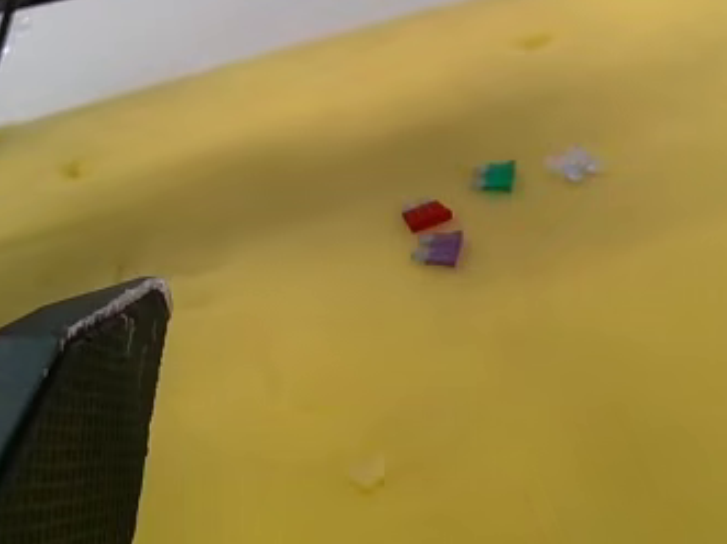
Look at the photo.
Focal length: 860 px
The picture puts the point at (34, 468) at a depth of three inches.
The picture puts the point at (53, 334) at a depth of three inches.
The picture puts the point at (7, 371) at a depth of three inches.
